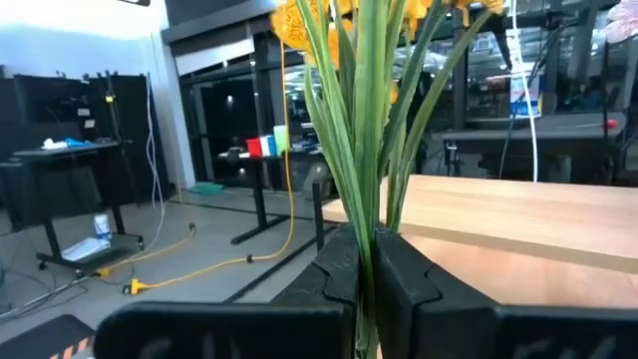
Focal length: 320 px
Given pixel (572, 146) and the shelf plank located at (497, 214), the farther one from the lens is pixel (572, 146).
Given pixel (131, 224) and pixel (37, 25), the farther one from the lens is pixel (131, 224).
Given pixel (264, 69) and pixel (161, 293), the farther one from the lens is pixel (264, 69).
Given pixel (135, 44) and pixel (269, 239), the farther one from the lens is pixel (135, 44).
